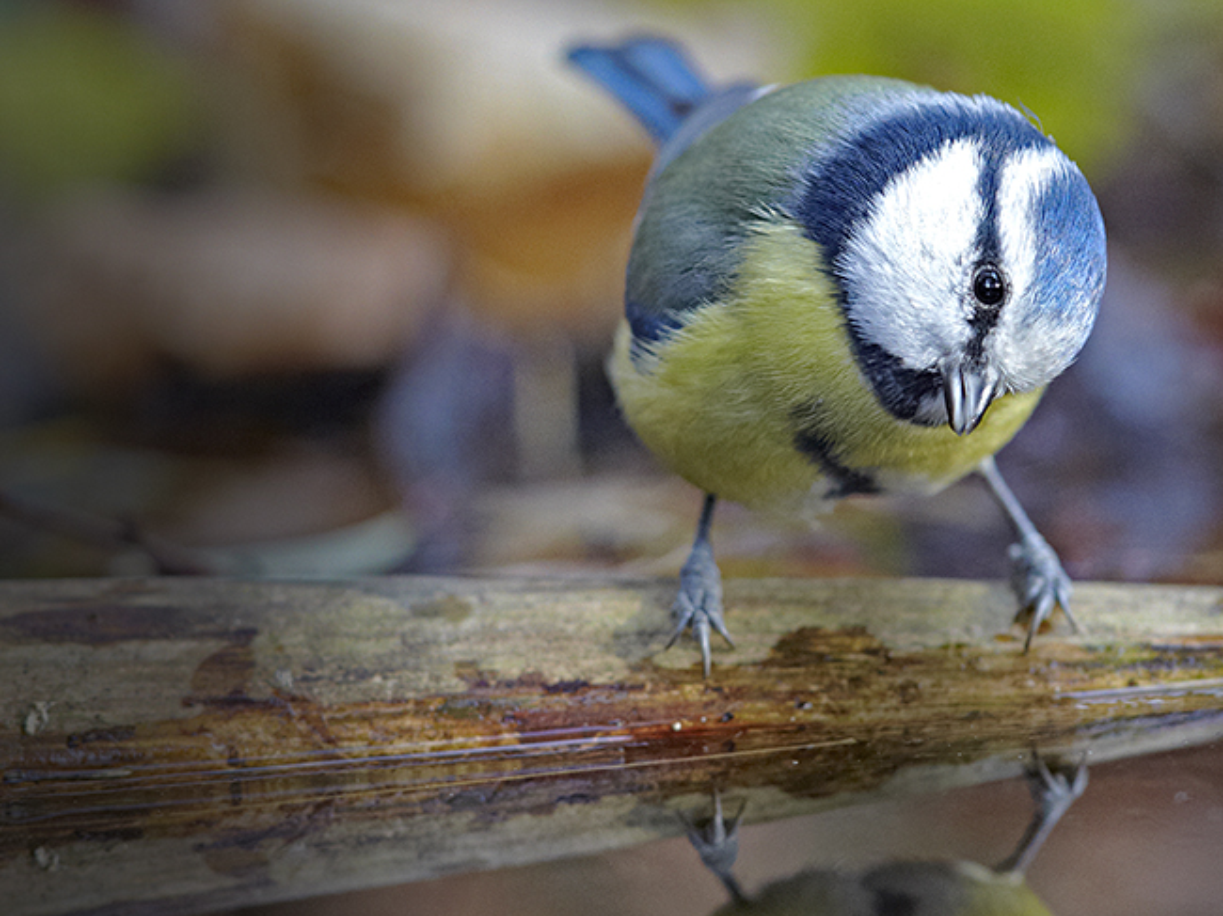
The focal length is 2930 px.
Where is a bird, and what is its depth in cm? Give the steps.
Location: (841, 298)
Edges: (638, 36), (1067, 615)
Span in the image = √((1067 - 638)² + (615 - 36)²) = 721 px
Actual span ≈ 7.8 cm
Depth = focal length · actual span / span in the image = 2930 · 7.8 / 721 = 31.7 cm
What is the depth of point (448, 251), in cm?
49.8
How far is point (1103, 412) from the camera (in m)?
0.45
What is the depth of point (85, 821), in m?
0.30
